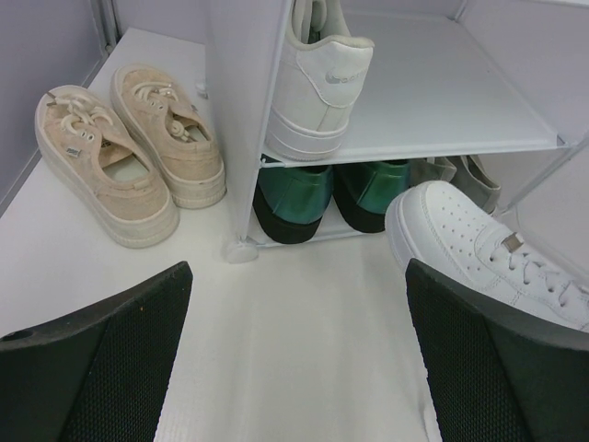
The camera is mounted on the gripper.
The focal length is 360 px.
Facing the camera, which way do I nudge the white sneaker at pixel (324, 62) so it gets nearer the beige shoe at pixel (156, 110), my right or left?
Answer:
Right.
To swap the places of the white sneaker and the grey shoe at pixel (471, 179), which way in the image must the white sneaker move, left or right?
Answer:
Right.
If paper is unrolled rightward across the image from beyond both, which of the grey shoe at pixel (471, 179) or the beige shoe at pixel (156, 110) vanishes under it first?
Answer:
The beige shoe.
